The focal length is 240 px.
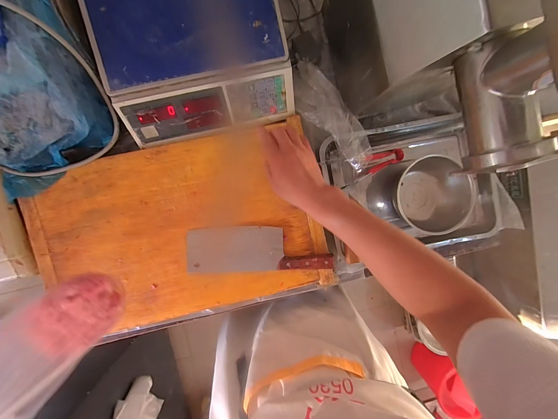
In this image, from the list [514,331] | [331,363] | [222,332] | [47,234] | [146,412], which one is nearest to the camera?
[514,331]

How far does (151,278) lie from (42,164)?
300 mm

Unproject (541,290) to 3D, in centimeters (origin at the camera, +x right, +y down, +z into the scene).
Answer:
(70.0, 21.7, 64.1)

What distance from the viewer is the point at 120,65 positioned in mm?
407

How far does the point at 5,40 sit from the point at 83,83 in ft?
0.300

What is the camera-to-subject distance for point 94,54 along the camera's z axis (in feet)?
1.326

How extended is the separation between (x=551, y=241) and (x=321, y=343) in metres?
0.660

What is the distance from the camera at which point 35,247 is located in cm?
48.1

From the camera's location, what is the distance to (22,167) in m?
0.446

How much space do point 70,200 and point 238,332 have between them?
1.592 ft

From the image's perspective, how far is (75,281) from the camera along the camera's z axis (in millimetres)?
307

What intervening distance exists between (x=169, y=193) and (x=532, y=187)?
870 mm

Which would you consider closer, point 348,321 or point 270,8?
point 270,8

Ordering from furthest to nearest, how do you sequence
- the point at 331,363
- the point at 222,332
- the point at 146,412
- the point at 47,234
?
the point at 146,412
the point at 222,332
the point at 47,234
the point at 331,363

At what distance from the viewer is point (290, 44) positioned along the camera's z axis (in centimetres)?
52.1

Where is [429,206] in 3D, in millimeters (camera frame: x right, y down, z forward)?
(359, -6, 571)

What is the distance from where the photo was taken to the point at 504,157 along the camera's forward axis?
0.304 metres

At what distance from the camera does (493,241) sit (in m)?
0.589

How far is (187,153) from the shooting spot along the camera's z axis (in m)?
0.492

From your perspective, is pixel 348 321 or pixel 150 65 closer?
pixel 150 65

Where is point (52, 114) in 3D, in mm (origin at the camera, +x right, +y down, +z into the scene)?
(-392, -165, 415)

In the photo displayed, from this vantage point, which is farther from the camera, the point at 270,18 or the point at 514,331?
the point at 270,18

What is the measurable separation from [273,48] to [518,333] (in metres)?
0.499
